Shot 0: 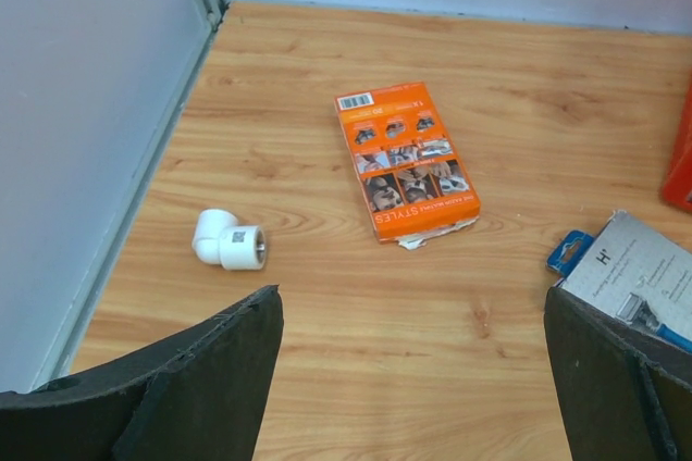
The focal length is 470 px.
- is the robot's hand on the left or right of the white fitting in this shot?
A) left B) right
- B
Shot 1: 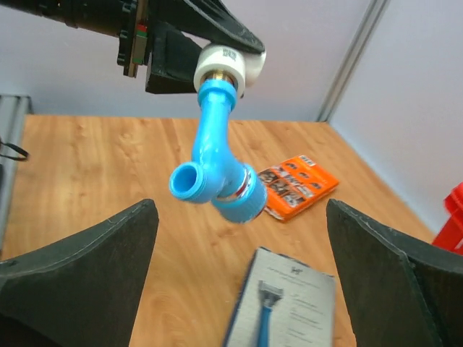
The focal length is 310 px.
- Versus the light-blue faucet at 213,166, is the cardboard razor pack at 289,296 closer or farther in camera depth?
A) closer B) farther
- B
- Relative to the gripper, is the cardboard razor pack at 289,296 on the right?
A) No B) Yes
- B
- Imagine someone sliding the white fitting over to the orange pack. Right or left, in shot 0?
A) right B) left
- A
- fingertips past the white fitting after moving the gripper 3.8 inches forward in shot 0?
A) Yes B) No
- B
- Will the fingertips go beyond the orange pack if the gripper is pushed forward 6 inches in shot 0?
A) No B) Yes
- A
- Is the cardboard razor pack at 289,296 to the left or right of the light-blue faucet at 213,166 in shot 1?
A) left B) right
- B
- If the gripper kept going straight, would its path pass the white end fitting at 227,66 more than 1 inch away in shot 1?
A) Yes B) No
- B
